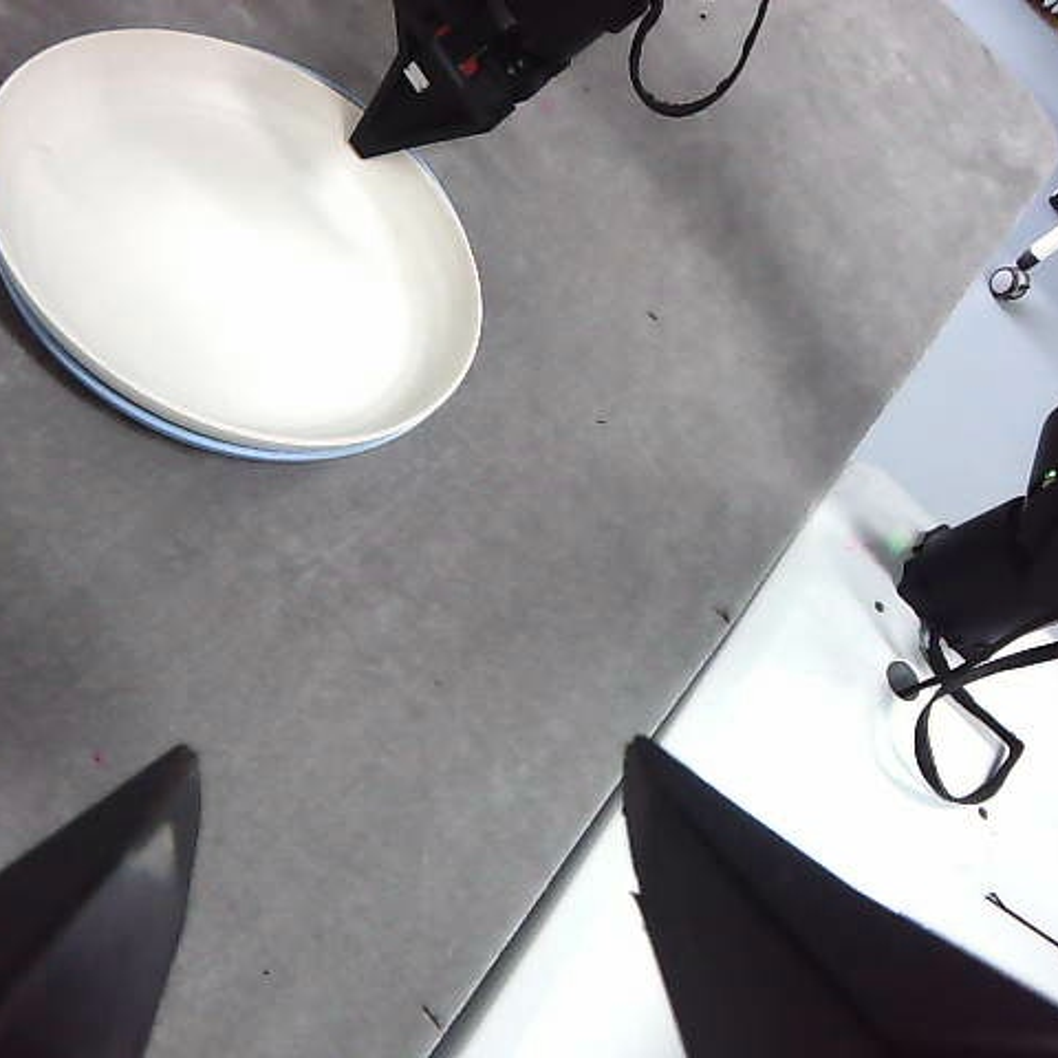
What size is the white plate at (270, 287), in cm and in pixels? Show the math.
True size ≈ 20.1 cm
Opposite edges: (27, 64), (424, 417)
Size in the image = sqrt((424 - 27)^2 + (417 - 64)^2) = 531 px
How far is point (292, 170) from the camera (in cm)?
44.8
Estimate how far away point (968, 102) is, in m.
0.764
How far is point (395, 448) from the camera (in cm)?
42.5
